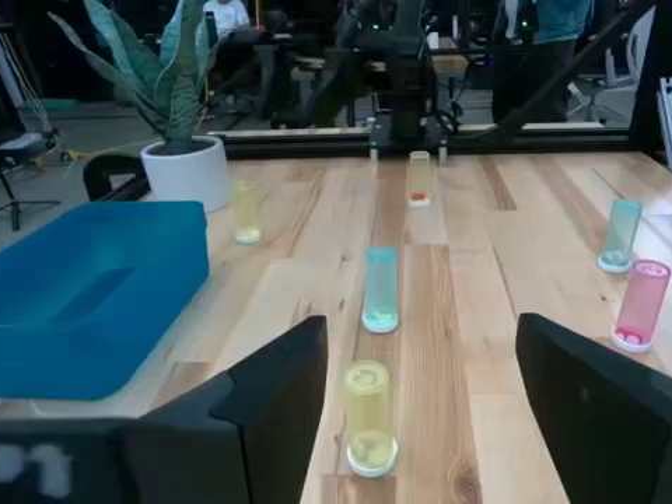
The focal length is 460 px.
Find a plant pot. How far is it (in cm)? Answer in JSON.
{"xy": [188, 172], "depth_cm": 53.6}
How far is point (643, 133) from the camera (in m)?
0.71
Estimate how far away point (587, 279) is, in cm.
40.7
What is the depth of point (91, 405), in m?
0.29
